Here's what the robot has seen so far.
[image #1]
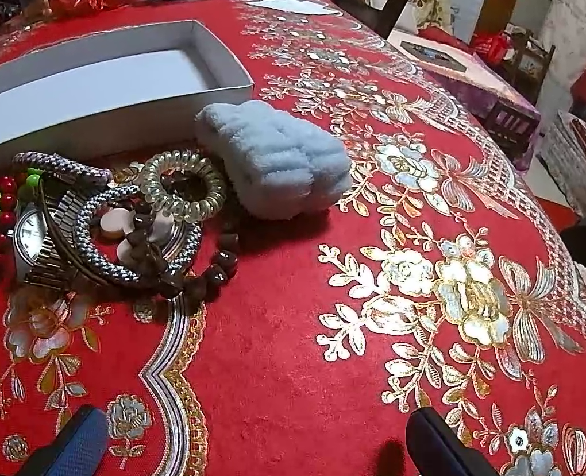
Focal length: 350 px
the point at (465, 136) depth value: 11.5 in
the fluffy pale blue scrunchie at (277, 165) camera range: 5.8 in
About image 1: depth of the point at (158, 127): 7.6 in
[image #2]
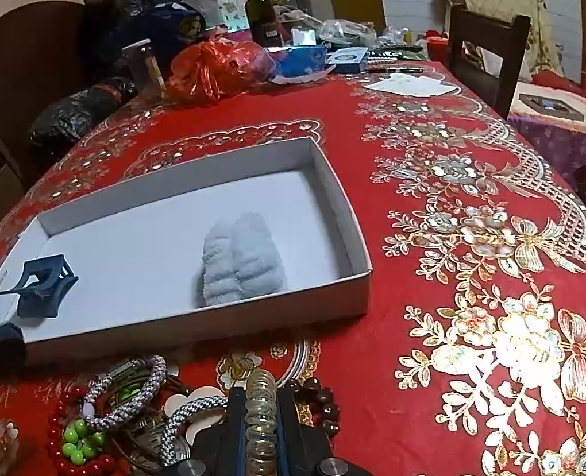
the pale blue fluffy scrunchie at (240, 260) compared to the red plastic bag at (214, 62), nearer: the pale blue fluffy scrunchie
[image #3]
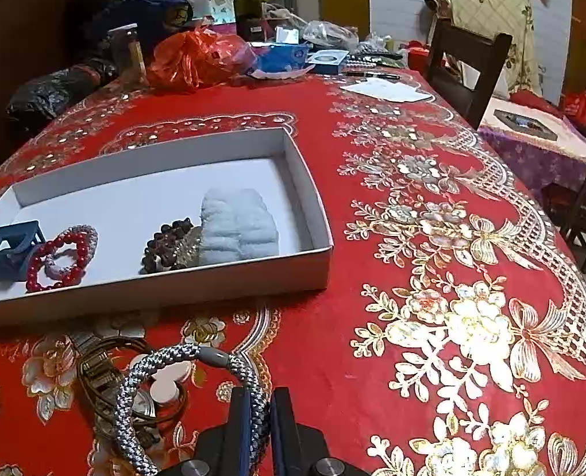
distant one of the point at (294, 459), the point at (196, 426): the point at (196, 426)
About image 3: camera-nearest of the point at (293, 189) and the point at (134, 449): the point at (134, 449)
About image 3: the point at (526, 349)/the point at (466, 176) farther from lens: the point at (466, 176)
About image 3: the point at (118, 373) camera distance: 6.7 in
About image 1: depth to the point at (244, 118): 6.6 in
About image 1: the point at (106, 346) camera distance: 4.6 in
